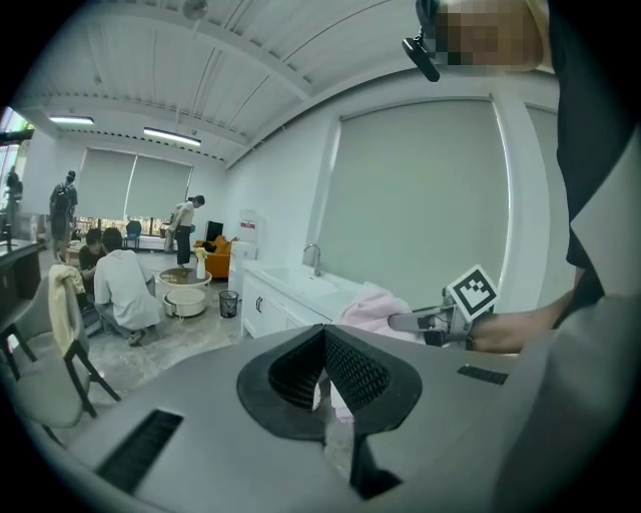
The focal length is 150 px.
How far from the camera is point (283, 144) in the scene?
2062mm

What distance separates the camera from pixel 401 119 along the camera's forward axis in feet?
3.572

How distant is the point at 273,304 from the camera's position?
996mm

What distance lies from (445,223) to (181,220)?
371.6cm

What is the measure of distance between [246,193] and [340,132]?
217.4 cm

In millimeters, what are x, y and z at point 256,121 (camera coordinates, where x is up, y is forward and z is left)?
(2413, 2148, 1189)

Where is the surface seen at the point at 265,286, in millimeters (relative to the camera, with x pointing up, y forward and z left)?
(-252, 1070, 411)

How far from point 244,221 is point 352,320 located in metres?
2.211

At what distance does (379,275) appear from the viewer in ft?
3.958

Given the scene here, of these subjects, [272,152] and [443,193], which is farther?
[272,152]

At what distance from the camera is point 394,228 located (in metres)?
1.151

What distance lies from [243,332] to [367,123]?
8.592ft

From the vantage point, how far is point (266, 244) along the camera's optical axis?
2.067 m

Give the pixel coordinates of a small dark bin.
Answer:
(230, 303)

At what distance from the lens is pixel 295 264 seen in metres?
1.598

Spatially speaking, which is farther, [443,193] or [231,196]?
[231,196]

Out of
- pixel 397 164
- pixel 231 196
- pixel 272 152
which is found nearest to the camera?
pixel 397 164

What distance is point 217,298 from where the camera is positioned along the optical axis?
202.3 cm
